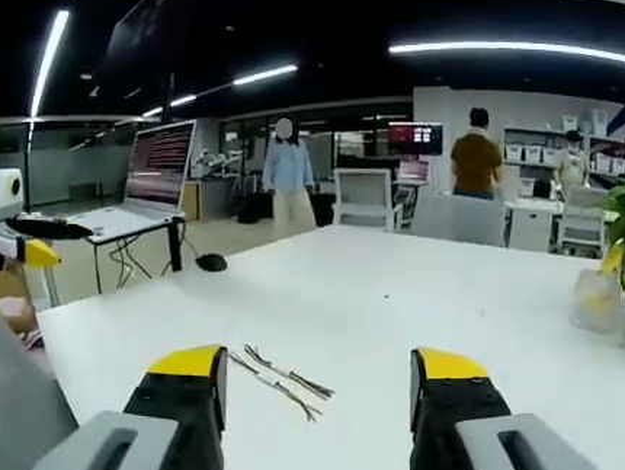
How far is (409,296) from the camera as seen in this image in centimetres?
64.1

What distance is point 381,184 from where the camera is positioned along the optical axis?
2307 mm

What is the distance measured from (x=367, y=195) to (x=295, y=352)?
2081 millimetres

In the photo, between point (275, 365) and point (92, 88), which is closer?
point (275, 365)

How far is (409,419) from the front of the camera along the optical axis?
0.974 ft

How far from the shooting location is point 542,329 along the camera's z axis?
438mm

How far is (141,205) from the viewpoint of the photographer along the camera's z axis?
809mm

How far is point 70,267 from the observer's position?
2.68m

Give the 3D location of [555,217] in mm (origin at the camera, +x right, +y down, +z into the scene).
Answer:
(2223, -121, 2166)

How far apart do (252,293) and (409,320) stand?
333 millimetres

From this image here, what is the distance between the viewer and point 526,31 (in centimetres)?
237.5

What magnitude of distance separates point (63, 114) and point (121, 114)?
4.000 feet

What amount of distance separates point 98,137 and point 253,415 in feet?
19.69

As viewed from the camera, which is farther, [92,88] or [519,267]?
[92,88]

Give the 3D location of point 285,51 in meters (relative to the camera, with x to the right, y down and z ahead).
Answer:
(-0.381, -2.579, 3.788)

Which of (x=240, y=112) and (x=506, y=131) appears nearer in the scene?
(x=506, y=131)

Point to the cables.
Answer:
(284, 387)

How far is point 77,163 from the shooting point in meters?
4.24
